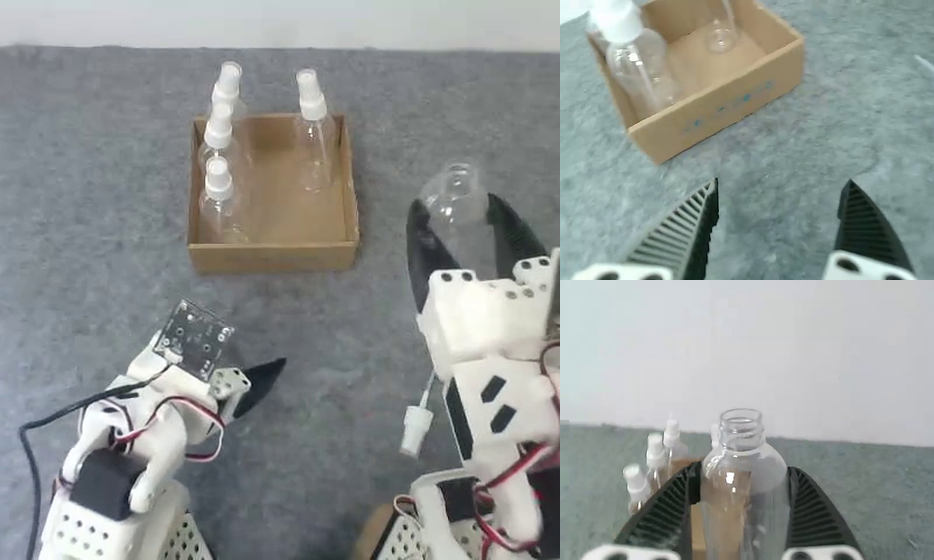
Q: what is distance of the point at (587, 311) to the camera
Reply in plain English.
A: Looks like 51 centimeters.
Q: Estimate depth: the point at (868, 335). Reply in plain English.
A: I'd say 49 centimeters.
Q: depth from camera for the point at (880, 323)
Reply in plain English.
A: Roughly 47 centimeters from the viewpoint.
